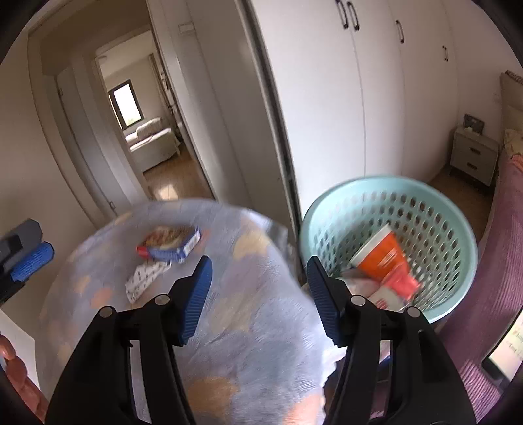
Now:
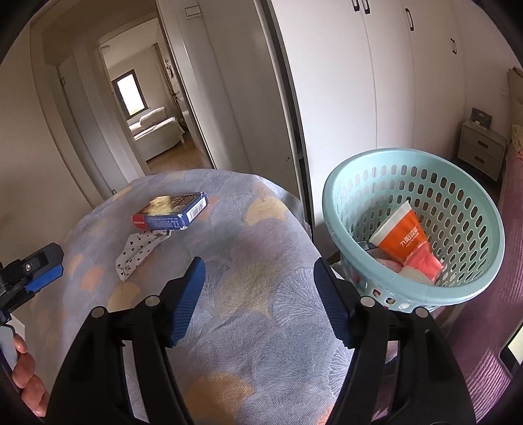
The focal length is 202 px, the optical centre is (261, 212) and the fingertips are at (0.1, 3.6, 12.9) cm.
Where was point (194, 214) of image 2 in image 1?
[190, 248]
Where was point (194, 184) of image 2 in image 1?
[190, 215]
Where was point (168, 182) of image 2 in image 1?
[166, 211]
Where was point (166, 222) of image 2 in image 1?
[167, 255]
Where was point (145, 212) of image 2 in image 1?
[148, 245]
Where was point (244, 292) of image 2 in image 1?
[231, 314]
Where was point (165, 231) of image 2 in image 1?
[166, 262]
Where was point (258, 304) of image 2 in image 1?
[242, 325]
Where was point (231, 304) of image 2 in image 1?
[221, 324]
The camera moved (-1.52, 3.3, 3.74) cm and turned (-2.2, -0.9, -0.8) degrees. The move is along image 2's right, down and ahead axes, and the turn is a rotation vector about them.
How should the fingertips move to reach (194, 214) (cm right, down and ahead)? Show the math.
Match in image 1: (190, 248)
Lens distortion: too large to triangulate
Depth: about 21.7 cm
Right of the camera: about -7.5 cm
Down from the camera: about 0.2 cm
From the fingertips = (right, down, depth) - fingertips = (-7.5, 0.2, 21.7) - (0.1, 3.6, 12.9) = (-7.6, -3.4, 8.8) cm
Between the fingers? no
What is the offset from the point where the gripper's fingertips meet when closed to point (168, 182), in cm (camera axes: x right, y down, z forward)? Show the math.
Match in image 1: (166, 211)
Lens distortion: too large to triangulate
Depth: about 32.1 cm
Right of the camera: about -16.2 cm
Down from the camera: about -5.2 cm
From the fingertips = (right, down, depth) - fingertips = (-16.2, -5.2, 32.1) - (0.1, 3.6, 12.9) = (-16.3, -8.8, 19.2) cm
Between the fingers? no
